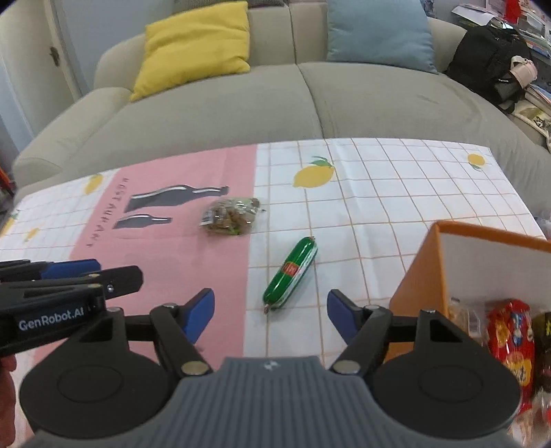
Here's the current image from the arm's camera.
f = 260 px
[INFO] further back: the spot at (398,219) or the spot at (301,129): The spot at (301,129).
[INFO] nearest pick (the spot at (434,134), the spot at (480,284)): The spot at (480,284).
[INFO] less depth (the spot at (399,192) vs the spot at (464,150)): The spot at (399,192).
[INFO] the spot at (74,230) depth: 34.2 centimetres.
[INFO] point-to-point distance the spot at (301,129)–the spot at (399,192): 23.5 centimetres.
